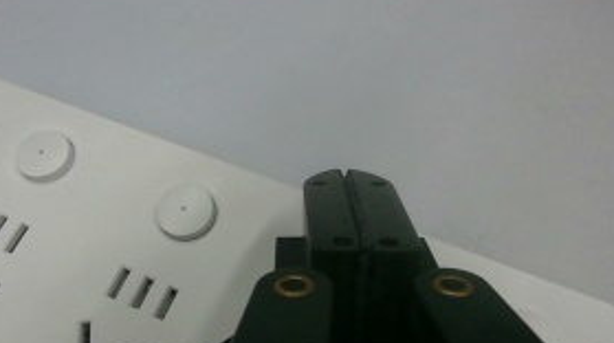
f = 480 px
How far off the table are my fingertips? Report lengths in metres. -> 0.043
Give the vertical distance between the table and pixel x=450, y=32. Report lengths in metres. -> 0.000
